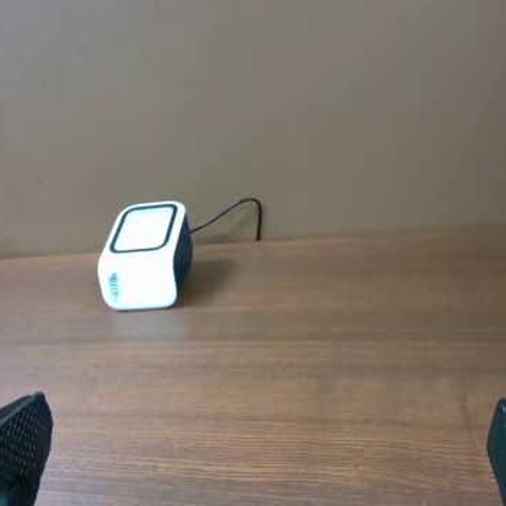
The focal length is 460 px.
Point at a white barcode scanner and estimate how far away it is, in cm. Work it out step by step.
Position in the image: (148, 253)
Endpoints: (100, 255), (191, 255)
Apparent size = 191 − 100 = 91 px
True size ≈ 10.3 cm
Distance = focal length × true size ÷ apparent size = 460 × 10.3 ÷ 91 = 52.1 cm
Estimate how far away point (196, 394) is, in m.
0.380
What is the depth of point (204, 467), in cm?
31.2
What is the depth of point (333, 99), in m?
0.553
